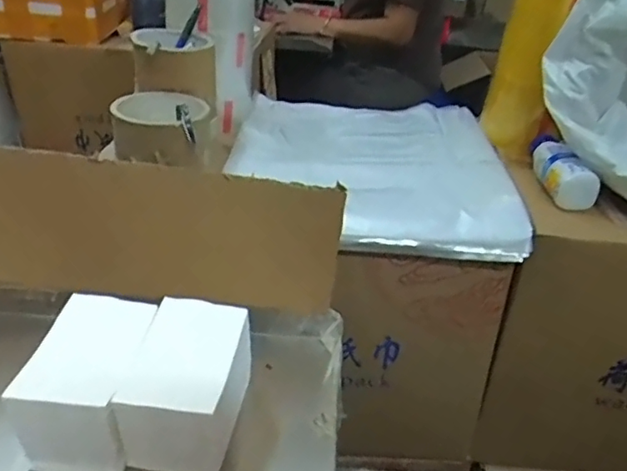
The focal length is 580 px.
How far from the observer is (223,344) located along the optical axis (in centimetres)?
42.3

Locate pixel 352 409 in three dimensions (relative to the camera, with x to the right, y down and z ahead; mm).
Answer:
(51, 226, 749)

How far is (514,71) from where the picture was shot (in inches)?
27.35

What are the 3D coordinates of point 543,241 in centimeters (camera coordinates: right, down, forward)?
(24.2, 0.7, 59.9)

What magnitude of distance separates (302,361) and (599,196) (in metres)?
0.373

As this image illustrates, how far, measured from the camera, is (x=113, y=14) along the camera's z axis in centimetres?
130.6

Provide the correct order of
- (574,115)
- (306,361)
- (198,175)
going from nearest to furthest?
(198,175) < (306,361) < (574,115)

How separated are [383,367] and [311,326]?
0.193m

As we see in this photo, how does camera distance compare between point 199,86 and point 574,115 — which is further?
point 199,86

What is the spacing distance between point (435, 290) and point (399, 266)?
0.055 m

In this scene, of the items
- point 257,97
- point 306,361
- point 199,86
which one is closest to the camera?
point 306,361

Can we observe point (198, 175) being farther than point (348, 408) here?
No

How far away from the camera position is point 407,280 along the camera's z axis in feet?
2.115

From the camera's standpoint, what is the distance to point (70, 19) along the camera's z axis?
1.153m

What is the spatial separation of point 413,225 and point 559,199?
0.589 feet

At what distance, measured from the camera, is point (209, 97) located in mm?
711

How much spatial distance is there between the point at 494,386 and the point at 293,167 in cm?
38.0

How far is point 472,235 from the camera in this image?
59.9 centimetres

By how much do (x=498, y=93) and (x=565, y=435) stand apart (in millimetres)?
458

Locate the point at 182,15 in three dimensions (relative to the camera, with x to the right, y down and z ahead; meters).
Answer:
(-0.165, -0.276, 0.733)

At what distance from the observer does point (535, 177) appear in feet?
2.296

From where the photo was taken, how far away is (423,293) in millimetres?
655
